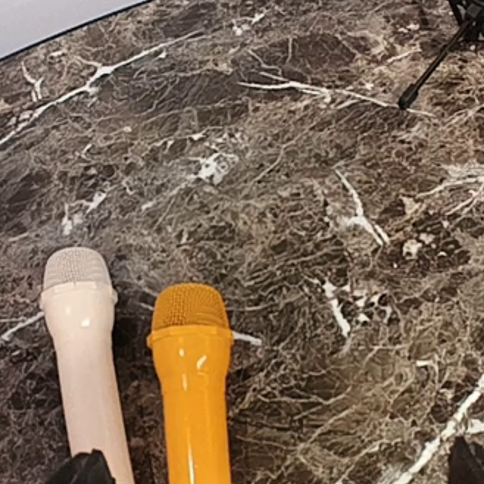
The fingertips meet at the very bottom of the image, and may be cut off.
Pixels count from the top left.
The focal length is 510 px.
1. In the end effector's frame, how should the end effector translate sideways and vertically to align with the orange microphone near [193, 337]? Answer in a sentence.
Aligning the claw with the orange microphone near [193, 337] in the gripper's own frame takes 43 mm left and 83 mm down.
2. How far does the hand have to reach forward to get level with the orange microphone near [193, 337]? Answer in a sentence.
The forward offset of the orange microphone near [193, 337] from the gripper's fingertips along the gripper's pointing direction is 151 mm.
